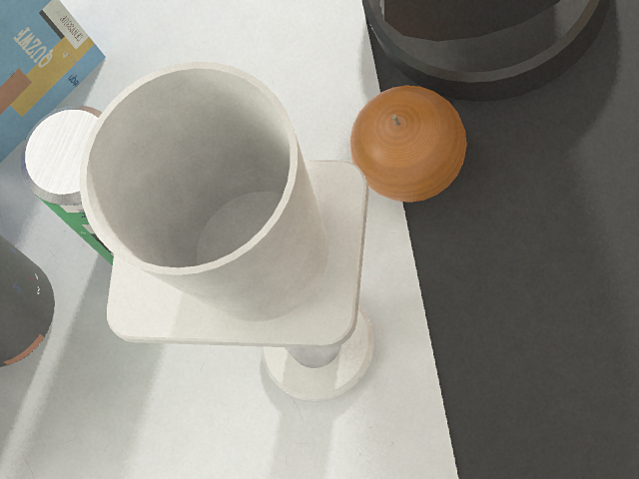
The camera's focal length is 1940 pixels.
Compute the depth of the cup near (207,190) in camera coordinates. Answer: 0.873m
the camera and the point at (290,94) less than 0.58m apart? Answer: No
Let me check the distance from the point at (205,42) to the cup near (207,190). Answer: 0.259m
